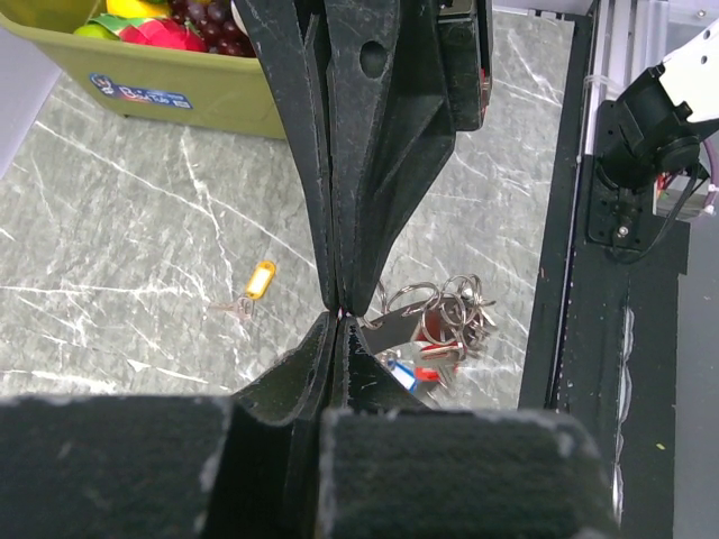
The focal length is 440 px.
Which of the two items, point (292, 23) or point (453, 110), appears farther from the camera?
point (453, 110)

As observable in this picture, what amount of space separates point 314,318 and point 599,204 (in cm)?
36.0

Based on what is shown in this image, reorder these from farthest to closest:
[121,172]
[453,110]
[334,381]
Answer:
[121,172]
[453,110]
[334,381]

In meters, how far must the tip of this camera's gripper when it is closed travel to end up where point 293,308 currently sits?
0.37

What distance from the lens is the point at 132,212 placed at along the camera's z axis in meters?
0.56

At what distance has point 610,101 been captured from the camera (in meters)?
0.56

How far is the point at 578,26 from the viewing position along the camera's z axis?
61.6cm

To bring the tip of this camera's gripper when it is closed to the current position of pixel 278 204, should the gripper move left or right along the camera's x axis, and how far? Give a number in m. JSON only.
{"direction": "left", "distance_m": 0.094}

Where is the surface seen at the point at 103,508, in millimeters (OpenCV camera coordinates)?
(-17, 16, 29)

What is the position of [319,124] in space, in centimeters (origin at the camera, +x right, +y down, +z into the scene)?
(-1.1, -4.3, 12.6)

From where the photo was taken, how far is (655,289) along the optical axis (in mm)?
485

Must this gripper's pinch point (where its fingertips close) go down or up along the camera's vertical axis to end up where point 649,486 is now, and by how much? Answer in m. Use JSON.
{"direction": "down", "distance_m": 0.192}

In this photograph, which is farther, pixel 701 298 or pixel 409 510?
pixel 701 298

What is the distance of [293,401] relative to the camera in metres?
0.08

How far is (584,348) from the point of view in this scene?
1.549 feet

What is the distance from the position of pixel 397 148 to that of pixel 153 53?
0.39 metres

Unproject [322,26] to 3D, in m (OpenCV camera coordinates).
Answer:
(-0.009, -0.066, 0.118)

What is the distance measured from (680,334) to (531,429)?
55.3 cm

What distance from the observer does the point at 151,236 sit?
1.797 feet

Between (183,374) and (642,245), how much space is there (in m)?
0.54

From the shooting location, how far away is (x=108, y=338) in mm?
509

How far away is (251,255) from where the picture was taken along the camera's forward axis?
0.53 m

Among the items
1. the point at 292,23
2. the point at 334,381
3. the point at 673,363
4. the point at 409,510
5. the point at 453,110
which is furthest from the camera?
the point at 673,363

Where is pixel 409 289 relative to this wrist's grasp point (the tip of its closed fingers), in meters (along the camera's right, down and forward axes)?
(0.065, 0.002, 0.355)

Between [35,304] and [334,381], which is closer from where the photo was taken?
[334,381]

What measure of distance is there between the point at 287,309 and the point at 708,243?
0.49m

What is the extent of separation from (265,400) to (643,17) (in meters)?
0.77
